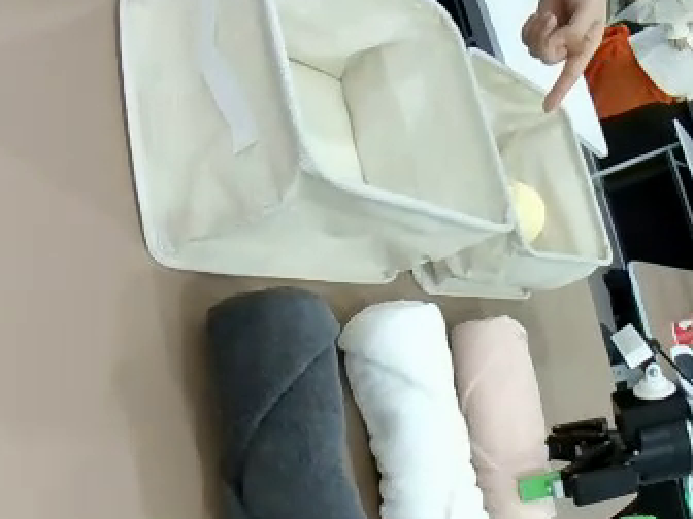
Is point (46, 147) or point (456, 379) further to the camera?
point (456, 379)

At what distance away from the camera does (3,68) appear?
16.10 inches

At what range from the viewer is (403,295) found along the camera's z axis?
0.687 m

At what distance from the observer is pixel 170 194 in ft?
1.515

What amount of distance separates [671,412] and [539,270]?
0.216m

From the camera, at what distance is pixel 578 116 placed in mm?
1569

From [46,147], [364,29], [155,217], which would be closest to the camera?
[46,147]

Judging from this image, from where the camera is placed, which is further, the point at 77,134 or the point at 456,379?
the point at 456,379

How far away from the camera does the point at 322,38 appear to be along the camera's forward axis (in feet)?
2.062

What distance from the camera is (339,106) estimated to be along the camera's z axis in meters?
0.694

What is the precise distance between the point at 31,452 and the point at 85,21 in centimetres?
28.8

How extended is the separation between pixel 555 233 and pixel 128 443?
64.8 cm

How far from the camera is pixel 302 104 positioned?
2.123 feet

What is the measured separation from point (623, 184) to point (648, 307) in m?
2.372

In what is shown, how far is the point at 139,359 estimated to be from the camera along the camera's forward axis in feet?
1.401

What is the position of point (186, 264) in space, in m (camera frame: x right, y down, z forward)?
(-0.103, 0.002, 0.476)

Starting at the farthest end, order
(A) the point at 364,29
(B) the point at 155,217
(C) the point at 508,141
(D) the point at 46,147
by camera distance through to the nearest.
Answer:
(C) the point at 508,141 > (A) the point at 364,29 > (B) the point at 155,217 > (D) the point at 46,147

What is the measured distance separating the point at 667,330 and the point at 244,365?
192.1cm

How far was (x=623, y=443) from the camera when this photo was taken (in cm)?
63.2

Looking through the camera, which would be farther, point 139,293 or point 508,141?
point 508,141

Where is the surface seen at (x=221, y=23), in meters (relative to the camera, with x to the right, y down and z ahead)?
(-0.079, -0.148, 0.451)

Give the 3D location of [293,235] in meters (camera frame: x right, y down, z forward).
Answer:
(-0.034, -0.016, 0.488)

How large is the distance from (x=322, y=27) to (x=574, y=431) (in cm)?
44.1
